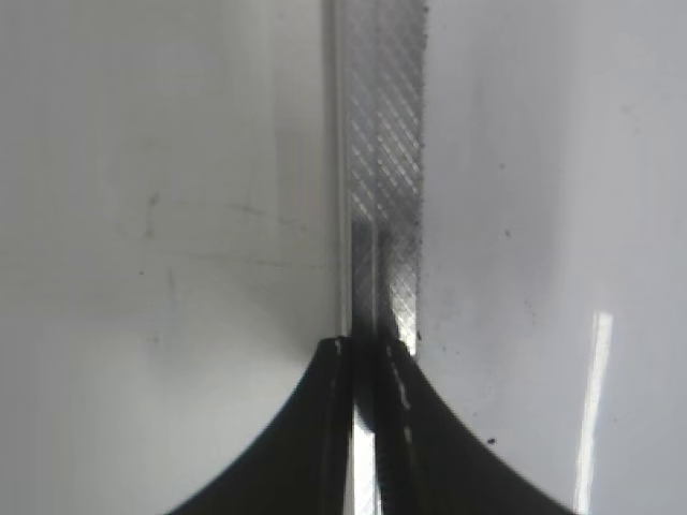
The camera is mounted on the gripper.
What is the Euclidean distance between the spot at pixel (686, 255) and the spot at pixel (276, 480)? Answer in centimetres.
11.8 cm

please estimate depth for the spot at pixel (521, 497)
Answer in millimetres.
64 mm

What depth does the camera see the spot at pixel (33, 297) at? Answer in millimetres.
114 mm

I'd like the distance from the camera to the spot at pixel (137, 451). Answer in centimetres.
12.5 cm

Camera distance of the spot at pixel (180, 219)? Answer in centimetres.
11.5 cm

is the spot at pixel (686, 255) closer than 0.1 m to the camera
no

